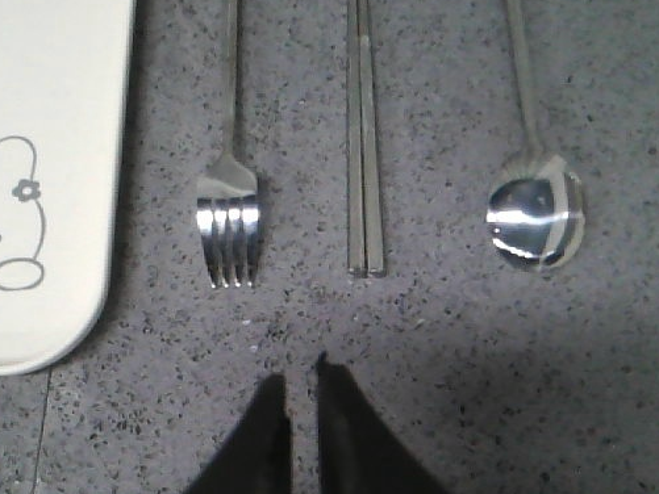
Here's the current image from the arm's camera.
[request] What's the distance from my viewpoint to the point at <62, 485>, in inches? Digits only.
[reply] 9
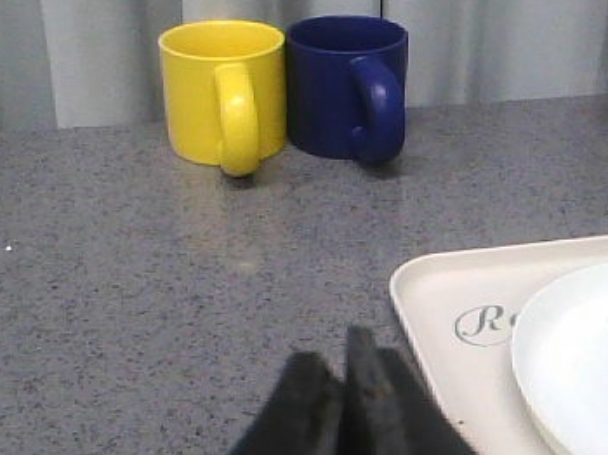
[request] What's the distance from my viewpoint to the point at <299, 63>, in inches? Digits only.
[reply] 23
